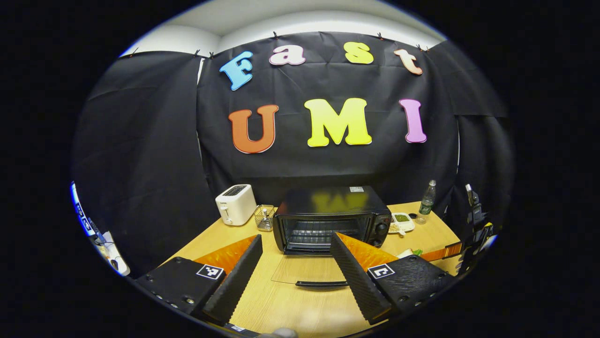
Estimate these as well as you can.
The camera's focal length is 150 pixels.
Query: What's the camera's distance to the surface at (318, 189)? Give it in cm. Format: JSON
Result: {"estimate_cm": 53.3}
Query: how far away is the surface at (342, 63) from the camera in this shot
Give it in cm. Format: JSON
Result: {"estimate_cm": 61.4}
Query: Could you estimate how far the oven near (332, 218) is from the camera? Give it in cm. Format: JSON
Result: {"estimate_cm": 35.2}
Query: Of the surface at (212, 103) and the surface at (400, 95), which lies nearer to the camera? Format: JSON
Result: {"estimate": "surface at (400, 95)"}
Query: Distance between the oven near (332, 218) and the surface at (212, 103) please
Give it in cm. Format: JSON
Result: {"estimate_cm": 96.6}
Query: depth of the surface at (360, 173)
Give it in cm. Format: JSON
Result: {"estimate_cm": 71.7}
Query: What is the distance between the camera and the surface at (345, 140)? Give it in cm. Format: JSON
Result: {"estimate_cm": 72.6}
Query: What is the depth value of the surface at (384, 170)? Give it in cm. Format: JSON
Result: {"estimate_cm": 69.6}
